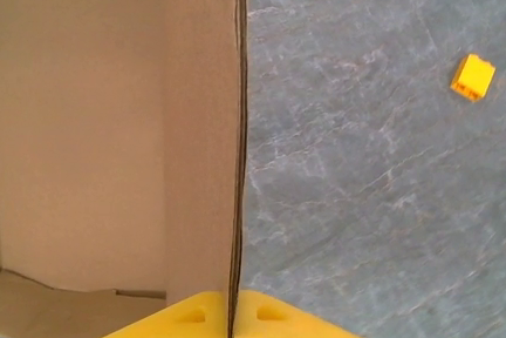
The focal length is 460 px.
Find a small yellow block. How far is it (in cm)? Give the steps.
Location: (472, 79)
Edges: (464, 96), (482, 59)
Size in the image = sqrt((482 - 464)^2 + (96 - 59)^2) = 41 px
True size: about 4.4 cm
Depth = focal length * true size / size in the image = 460 * 4.4 / 41 = 49.4 cm
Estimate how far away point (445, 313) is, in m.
0.43
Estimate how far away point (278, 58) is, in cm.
47.5
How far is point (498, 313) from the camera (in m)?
0.43
